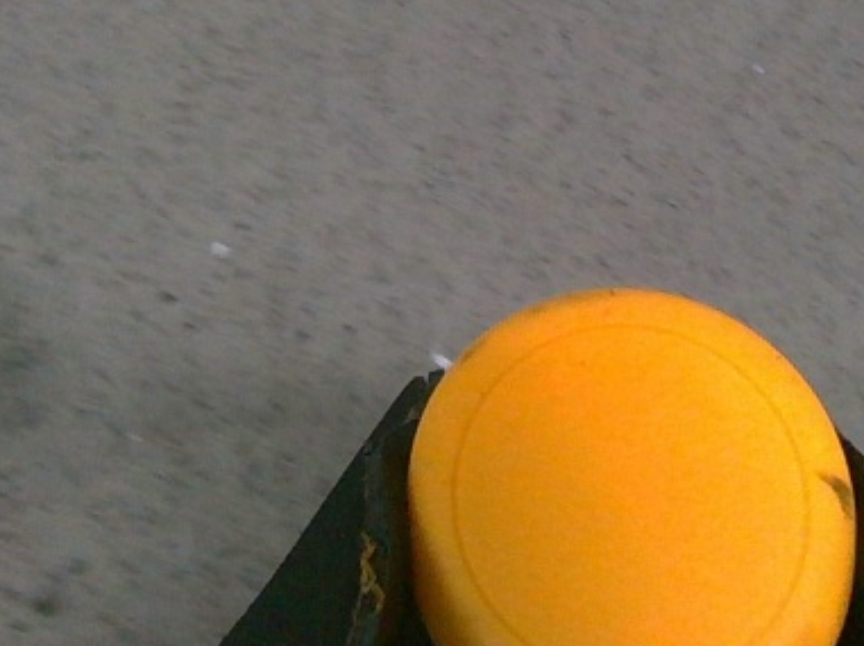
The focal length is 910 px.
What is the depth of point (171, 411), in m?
0.186
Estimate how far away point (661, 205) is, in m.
0.250
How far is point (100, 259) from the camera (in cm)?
20.1
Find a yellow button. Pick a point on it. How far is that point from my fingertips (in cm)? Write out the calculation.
Where the fingertips would meet: at (579, 396), depth ≈ 10.2 cm
Yellow button: at (633, 497), depth ≈ 7.2 cm
Ahead = object depth - fingertip depth = 7.2 - 10.2 = -3.0 cm
Right of the fingertips ≈ 0.2 cm
Down from the fingertips ≈ 0.2 cm
Straight-line distance = √(ahead² + right² + down²) = √((-3.0)² + 0.2² + 0.2²) = 3.0 cm
